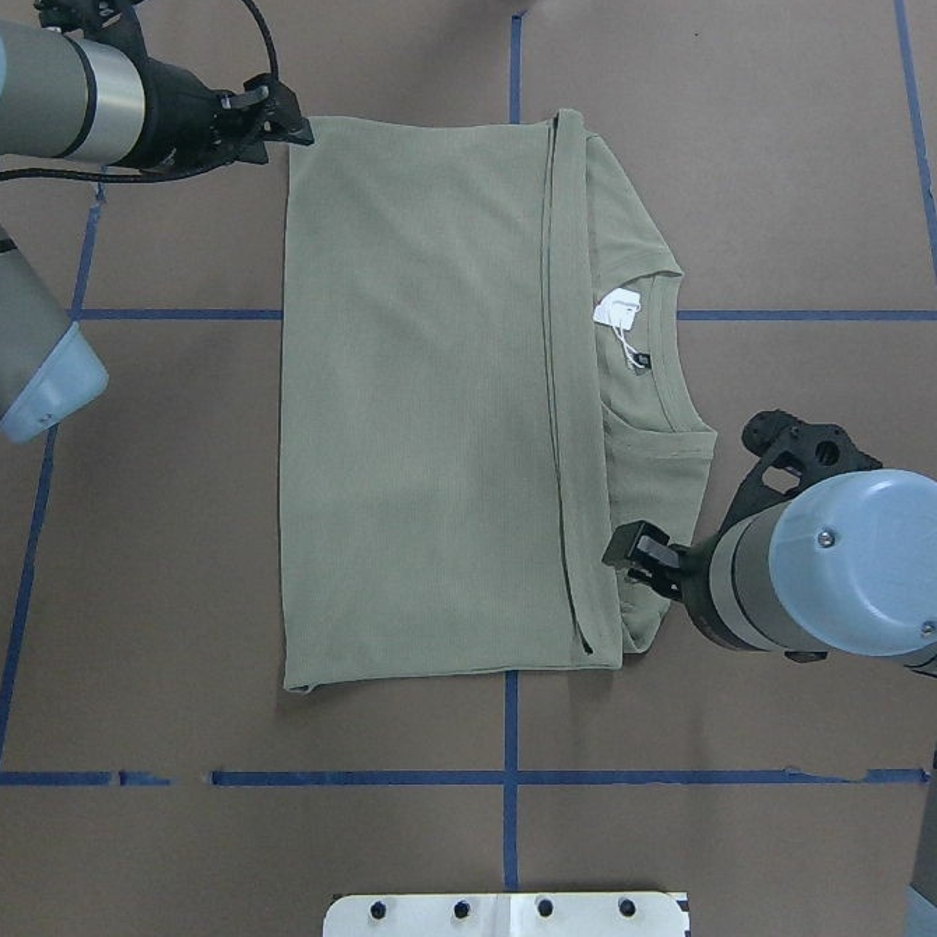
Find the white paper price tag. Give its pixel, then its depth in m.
(618, 309), 0.897 m
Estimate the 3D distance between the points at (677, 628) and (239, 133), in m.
0.508
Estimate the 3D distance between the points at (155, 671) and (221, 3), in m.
0.686
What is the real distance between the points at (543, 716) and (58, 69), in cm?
55.8
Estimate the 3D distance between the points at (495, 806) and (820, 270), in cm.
55.9
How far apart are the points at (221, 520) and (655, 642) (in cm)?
37.6
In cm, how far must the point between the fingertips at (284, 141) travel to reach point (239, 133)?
10.5
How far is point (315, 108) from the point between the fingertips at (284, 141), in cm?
19.3
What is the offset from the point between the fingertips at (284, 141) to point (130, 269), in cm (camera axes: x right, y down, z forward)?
-16.9, 8.8, 10.0
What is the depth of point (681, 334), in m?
0.893
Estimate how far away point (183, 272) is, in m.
0.906
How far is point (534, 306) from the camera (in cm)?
89.6
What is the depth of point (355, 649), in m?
0.769
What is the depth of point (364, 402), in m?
0.857
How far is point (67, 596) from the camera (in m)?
0.800
